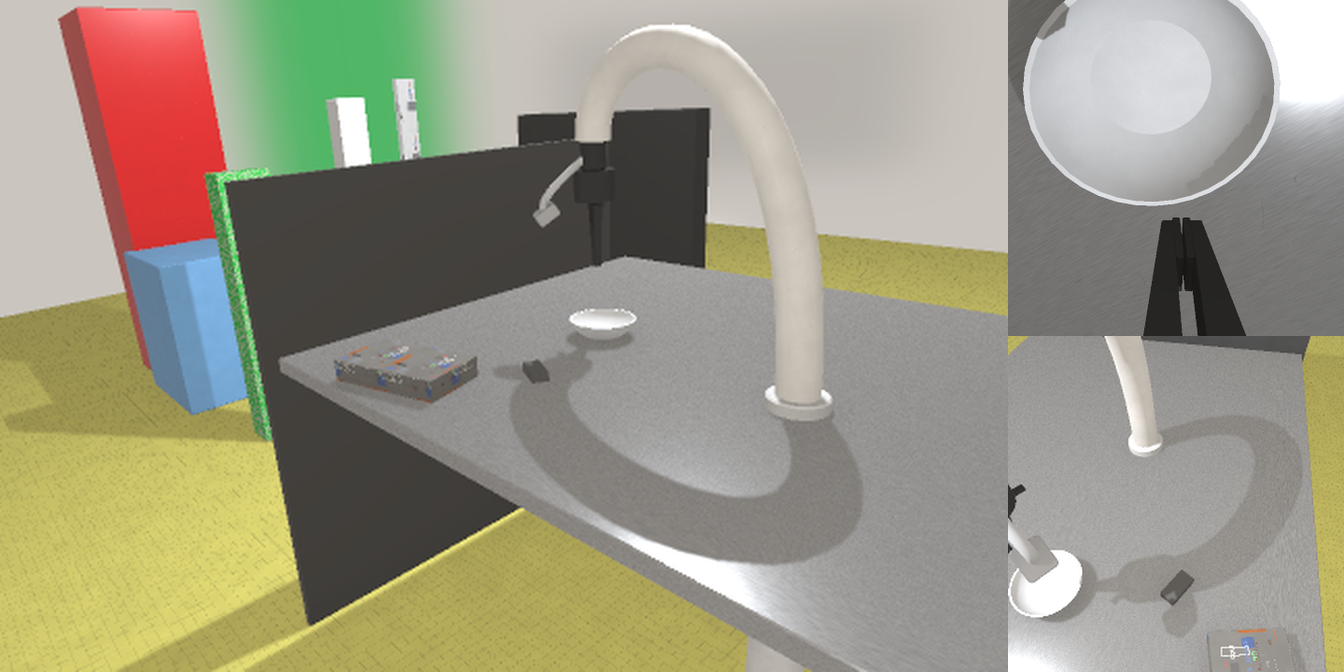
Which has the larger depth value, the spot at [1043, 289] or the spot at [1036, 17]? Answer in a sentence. The spot at [1043, 289] is more distant.
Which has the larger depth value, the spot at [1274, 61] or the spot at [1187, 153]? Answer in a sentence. The spot at [1187, 153] is more distant.
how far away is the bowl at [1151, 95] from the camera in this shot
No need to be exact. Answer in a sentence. I'd estimate 248 millimeters.
